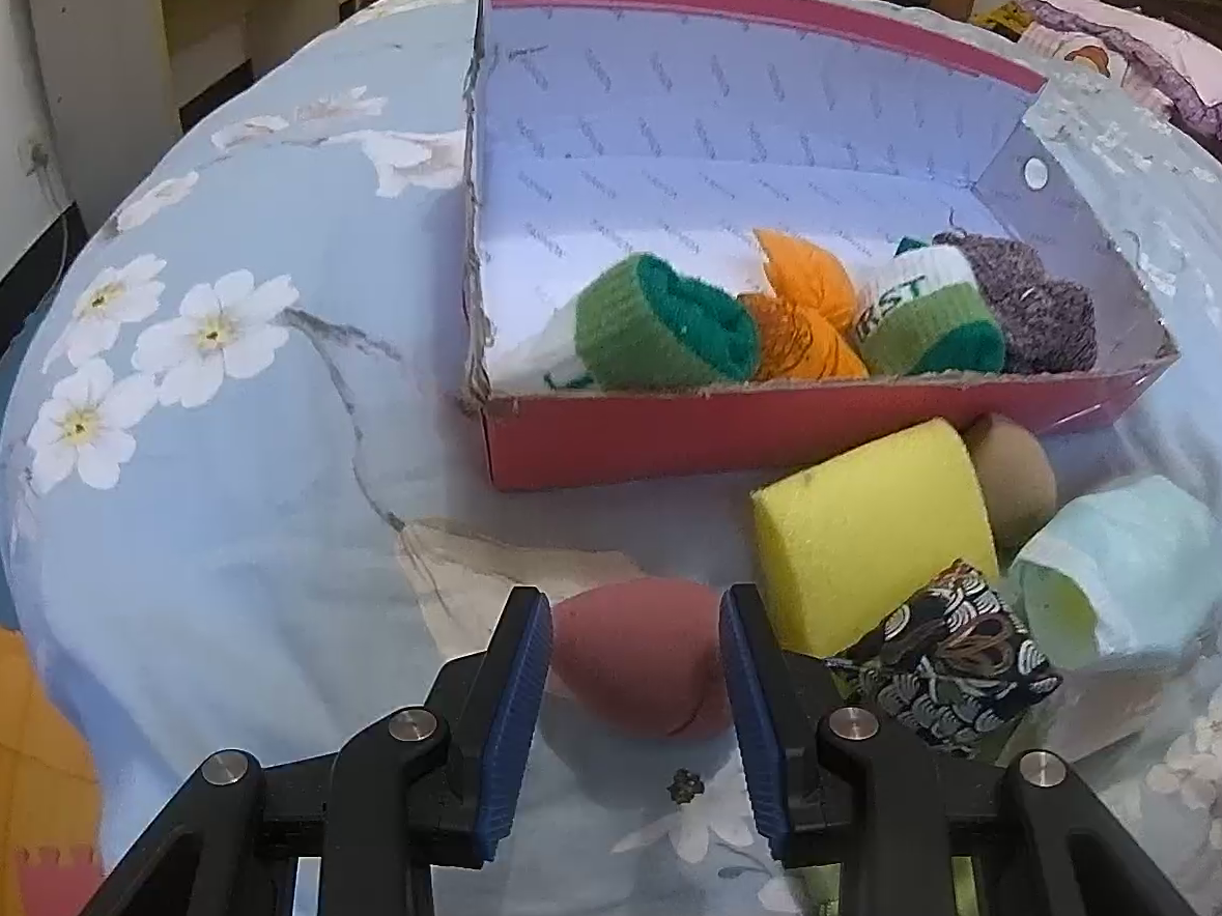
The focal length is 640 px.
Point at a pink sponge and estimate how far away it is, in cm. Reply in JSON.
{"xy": [636, 657], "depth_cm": 12.9}
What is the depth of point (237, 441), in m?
0.165
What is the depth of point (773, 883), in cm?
13.1
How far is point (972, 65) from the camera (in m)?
0.239
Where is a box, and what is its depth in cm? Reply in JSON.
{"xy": [745, 439], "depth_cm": 17.4}
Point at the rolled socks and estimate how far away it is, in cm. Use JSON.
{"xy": [673, 325], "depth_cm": 14.2}
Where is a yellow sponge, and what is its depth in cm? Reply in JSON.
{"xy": [870, 533], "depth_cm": 15.1}
